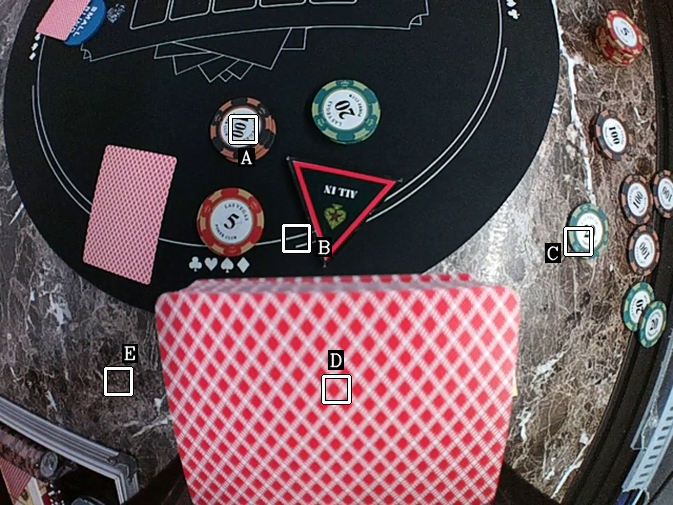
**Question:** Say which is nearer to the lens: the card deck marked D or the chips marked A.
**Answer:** the card deck

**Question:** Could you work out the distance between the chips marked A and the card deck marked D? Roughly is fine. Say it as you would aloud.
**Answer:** nineteen centimetres

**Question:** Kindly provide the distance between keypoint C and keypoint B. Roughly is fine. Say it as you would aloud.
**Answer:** nineteen centimetres

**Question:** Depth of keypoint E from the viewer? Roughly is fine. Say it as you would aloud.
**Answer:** twenty-three centimetres

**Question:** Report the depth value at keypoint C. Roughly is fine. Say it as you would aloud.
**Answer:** twenty-one centimetres

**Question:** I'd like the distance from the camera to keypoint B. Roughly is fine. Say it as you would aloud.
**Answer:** twenty-two centimetres

